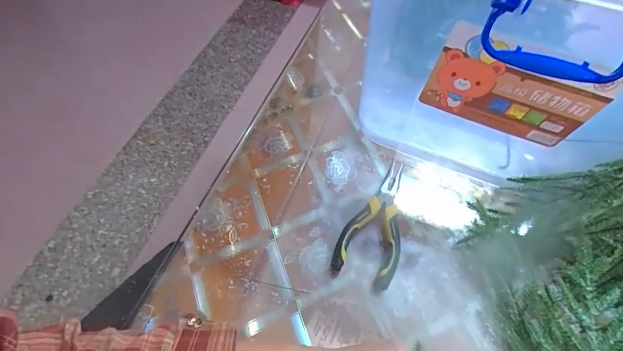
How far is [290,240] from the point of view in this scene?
0.383m

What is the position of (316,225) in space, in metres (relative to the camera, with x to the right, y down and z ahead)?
(0.006, 0.058, 0.396)

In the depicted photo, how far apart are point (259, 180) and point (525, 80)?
0.288 metres

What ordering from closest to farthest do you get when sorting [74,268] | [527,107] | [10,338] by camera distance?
[10,338] < [527,107] < [74,268]

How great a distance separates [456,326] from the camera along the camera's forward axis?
349 mm

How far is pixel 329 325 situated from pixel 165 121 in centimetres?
100.0

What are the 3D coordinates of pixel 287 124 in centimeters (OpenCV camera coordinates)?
(-3.2, -6.9, 46.3)

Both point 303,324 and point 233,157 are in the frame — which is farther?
point 233,157

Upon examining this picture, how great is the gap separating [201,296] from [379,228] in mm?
205

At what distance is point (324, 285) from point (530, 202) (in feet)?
0.783

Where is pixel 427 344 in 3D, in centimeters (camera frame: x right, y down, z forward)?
(11.6, 16.9, 33.9)

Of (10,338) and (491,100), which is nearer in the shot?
(10,338)

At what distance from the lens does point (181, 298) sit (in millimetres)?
346

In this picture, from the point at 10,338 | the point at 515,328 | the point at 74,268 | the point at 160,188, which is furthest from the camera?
the point at 160,188

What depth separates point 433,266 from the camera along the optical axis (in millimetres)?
377

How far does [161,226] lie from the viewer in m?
0.943

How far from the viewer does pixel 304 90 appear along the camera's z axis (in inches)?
19.76

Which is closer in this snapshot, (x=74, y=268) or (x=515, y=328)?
(x=515, y=328)

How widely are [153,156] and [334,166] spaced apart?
2.660ft

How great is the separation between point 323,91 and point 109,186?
2.627 ft

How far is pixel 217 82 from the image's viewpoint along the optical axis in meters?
1.230

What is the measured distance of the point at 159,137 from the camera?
109.4 centimetres

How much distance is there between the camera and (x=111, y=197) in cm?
97.3
